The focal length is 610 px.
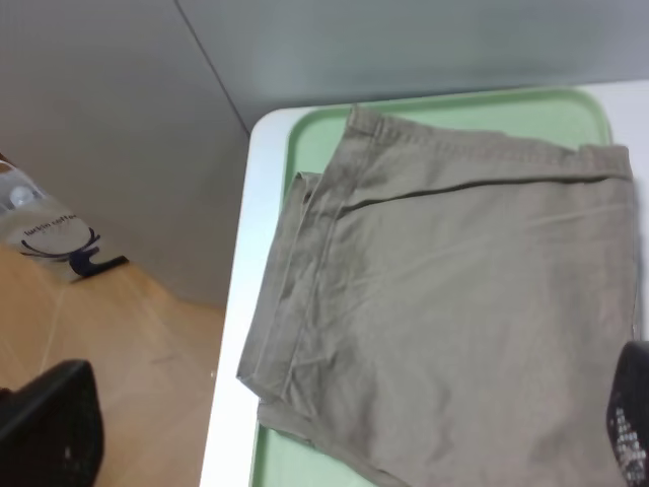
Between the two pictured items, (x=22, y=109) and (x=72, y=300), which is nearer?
(x=22, y=109)

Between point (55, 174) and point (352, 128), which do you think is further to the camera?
point (55, 174)

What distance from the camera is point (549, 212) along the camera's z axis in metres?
0.414

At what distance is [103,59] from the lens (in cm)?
52.8

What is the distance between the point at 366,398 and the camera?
39.2 cm

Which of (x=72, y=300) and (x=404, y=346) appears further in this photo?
(x=72, y=300)

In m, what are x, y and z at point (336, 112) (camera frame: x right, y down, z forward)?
(0.011, -0.116, 0.555)

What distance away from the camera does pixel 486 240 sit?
0.412 meters

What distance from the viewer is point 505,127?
0.510 metres

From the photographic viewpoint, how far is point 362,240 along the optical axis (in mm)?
433

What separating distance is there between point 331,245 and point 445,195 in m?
0.088

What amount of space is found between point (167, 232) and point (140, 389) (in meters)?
0.490

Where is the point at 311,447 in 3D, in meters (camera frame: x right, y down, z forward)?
(-0.008, 0.142, 0.426)

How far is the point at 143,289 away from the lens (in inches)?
54.56

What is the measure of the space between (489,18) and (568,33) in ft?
0.206

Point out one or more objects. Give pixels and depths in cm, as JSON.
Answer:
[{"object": "jeans", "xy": [446, 305], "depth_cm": 40.0}, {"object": "tray", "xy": [487, 114], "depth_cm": 52.1}]

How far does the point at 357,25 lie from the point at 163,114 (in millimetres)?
225

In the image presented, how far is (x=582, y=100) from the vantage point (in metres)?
0.505
